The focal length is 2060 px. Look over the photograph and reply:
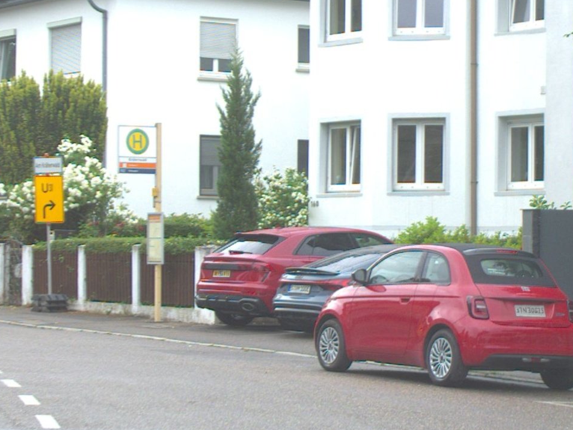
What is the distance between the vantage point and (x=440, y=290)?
72.5 feet

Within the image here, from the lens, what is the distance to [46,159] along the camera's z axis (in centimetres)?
4246

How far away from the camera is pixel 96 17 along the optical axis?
51100 millimetres

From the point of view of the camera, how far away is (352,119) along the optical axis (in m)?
43.0

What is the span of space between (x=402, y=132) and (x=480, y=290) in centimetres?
1992

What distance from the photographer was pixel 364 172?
42321 millimetres

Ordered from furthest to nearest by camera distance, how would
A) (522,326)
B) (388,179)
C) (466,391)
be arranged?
1. (388,179)
2. (522,326)
3. (466,391)

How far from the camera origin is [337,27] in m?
42.9

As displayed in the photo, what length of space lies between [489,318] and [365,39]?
2122cm

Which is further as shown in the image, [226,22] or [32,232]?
[226,22]

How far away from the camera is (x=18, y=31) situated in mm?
54659

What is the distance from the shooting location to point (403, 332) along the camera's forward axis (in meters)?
22.7

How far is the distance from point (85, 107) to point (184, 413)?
91.0 ft

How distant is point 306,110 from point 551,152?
1313 cm

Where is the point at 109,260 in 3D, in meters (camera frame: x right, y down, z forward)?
(-3.33, 0.85, 38.66)

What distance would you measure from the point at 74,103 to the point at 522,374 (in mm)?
21718

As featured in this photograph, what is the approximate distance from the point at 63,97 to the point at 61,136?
2.65ft

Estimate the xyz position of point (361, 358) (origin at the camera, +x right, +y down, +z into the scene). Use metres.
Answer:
(0.86, 1.62, 23.54)

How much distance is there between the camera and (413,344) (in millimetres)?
22589

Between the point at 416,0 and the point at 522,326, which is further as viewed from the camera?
the point at 416,0

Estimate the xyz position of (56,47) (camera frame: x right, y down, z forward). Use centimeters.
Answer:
(-588, -426, 5266)

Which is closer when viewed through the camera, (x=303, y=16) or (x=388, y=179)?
(x=388, y=179)

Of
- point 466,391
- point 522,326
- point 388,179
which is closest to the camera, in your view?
point 466,391
